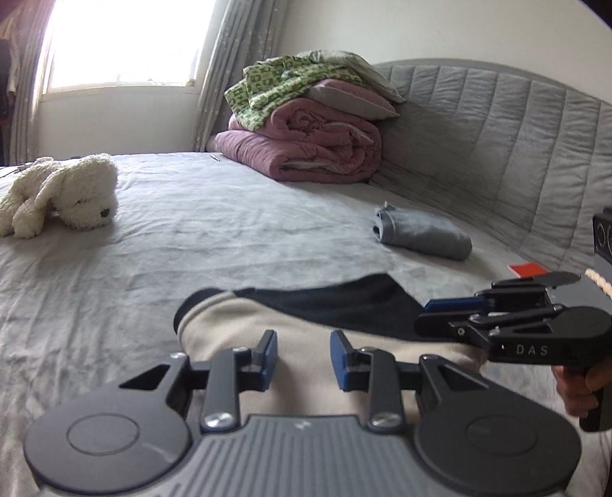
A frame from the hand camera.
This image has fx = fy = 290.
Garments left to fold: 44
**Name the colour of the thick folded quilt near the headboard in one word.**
Pink

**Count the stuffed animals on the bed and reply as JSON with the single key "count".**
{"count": 1}

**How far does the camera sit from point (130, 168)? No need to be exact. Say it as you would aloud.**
Eighty-three centimetres

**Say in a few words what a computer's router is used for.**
Directing data between networks

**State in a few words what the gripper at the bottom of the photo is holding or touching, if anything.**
Nothing clearly gripped; fabric is just beyond it

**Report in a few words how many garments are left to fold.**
44 garments

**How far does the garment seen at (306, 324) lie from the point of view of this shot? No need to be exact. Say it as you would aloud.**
Nineteen centimetres

